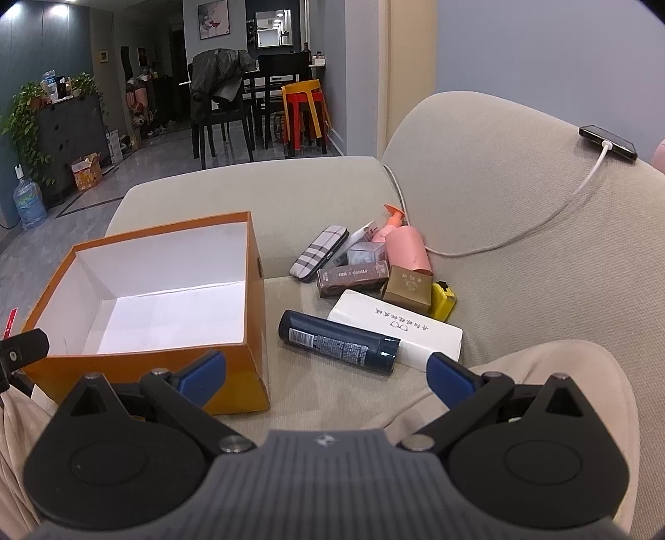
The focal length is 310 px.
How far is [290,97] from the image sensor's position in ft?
6.569

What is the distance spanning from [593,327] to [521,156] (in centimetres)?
21.3

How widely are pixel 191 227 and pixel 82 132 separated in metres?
3.130

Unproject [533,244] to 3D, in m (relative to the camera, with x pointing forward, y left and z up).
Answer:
(0.277, -0.215, 0.037)

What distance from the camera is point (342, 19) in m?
1.340

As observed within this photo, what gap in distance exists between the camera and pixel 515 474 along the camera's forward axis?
1.65 inches

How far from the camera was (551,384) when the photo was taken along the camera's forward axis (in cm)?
7.3

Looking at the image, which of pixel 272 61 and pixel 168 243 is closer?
pixel 168 243

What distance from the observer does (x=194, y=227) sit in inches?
15.58

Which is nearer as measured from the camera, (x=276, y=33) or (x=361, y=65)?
(x=361, y=65)

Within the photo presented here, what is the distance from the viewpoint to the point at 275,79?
7.085 ft

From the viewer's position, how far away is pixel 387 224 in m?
0.542

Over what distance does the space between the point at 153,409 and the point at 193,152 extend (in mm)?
2960

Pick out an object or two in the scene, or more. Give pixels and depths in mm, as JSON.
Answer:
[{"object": "dark tube", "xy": [339, 342], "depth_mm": 339}]

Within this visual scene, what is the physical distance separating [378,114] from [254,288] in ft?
5.438

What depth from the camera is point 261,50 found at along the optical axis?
10.706 feet

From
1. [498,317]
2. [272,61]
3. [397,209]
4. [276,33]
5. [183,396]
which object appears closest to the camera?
[183,396]

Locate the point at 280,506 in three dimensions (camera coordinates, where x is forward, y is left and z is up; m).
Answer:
(0.039, 0.008, -0.036)
